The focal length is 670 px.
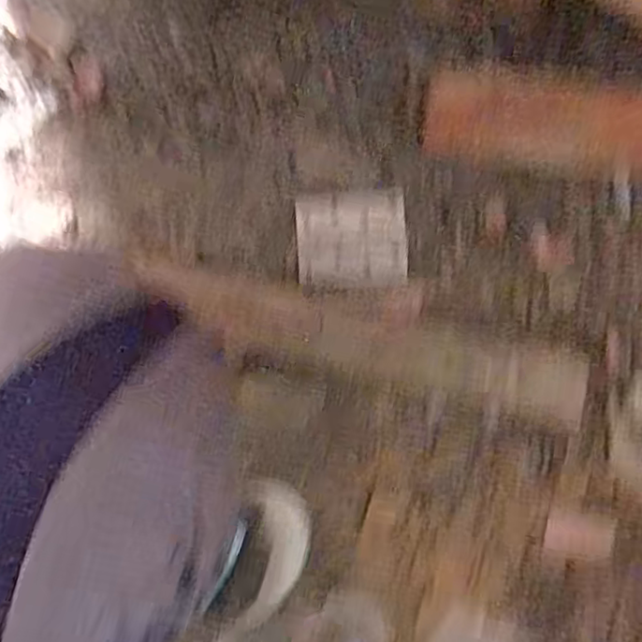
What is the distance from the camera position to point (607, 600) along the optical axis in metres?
0.572

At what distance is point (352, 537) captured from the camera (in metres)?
0.592

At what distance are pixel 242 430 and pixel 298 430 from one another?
49mm

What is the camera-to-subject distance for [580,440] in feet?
1.898

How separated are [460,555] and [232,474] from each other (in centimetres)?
21.2

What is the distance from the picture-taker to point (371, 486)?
59.8 centimetres

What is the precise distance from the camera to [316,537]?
0.592 metres

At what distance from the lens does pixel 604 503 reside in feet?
1.898

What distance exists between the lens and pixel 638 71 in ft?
1.661

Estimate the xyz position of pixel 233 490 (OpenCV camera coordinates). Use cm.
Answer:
(-7.8, 15.1, 59.3)

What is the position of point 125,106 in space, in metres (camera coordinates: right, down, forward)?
(-0.178, -0.196, 0.609)

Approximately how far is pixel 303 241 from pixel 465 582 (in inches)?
13.03

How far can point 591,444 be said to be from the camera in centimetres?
57.9

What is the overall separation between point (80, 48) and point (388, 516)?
49.6 centimetres

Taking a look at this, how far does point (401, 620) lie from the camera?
1.879 ft

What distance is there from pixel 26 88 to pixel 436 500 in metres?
0.517

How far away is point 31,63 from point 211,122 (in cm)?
16.2

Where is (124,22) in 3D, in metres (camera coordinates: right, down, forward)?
(-0.172, -0.260, 0.581)
